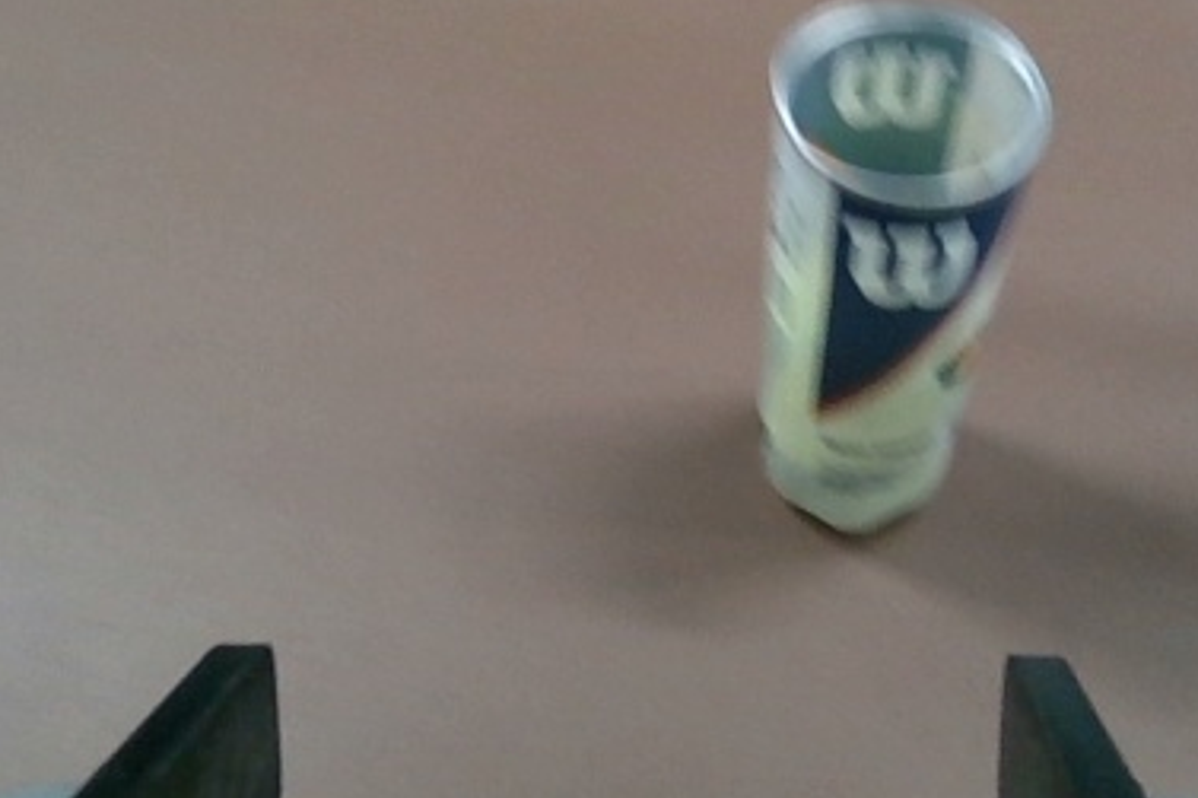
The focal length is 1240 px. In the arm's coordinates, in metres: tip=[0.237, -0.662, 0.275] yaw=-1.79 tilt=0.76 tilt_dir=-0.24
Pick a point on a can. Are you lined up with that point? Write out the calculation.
Can: at (916, 116)
Going straight down, the gripper lands: below the image
Offset right in the image ≈ 0.077 m
Offset up in the image ≈ 0.222 m
Image right, in the arm's axes = (cos(yaw), sin(yaw)) = (cos(-1.79), sin(-1.79)) = (-0.217, -0.976)
Image up, in the arm's axes = (-sin(yaw), cos(yaw)) = (0.976, -0.217)
Move = offset right × image right + offset up × image up = 0.077 × (-0.217, -0.976) + 0.222 × (0.976, -0.217) = (0.200, -0.123) m
Goal = tip + move = (0.237, -0.662) + (0.200, -0.123) = (0.437, -0.785) m
Distance to move = √(0.200² + (-0.123)²) = 0.235 m
Lined up (within 0.02 m)? 0.235 ≥ 0.02, so no
